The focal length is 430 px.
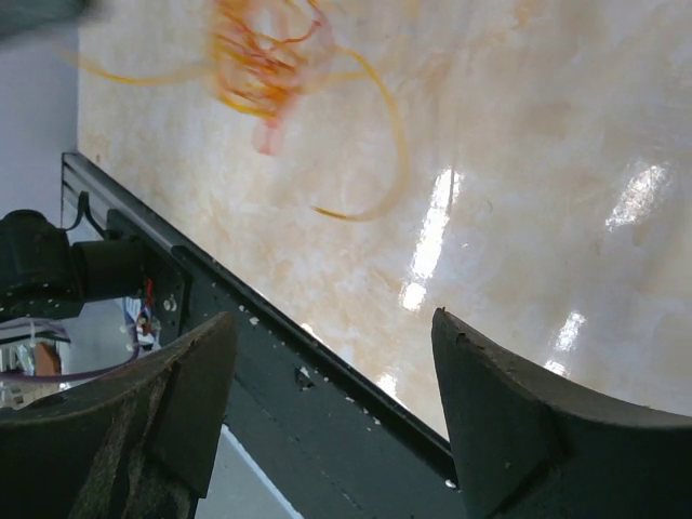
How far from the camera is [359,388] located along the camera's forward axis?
0.270m

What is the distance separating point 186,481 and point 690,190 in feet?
0.604

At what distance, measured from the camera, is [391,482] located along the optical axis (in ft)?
0.833

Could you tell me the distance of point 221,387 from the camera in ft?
0.414

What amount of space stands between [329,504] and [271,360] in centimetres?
10.9

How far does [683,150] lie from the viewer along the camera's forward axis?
0.149m

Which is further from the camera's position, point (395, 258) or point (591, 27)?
point (395, 258)

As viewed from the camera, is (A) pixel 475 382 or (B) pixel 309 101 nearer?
(A) pixel 475 382

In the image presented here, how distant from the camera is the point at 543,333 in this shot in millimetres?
188

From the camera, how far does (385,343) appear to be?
25.1 centimetres

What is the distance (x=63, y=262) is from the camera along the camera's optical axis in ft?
1.233

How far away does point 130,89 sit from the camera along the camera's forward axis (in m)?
0.455

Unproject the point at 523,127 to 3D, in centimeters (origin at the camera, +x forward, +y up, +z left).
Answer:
(18.4, 6.0, -7.8)

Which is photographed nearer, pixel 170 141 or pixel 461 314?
pixel 461 314

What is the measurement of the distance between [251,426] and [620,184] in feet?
1.014

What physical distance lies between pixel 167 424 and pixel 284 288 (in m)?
0.223

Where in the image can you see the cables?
(265, 54)

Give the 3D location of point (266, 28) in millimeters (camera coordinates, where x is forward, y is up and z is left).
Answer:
(292, 163, 55)
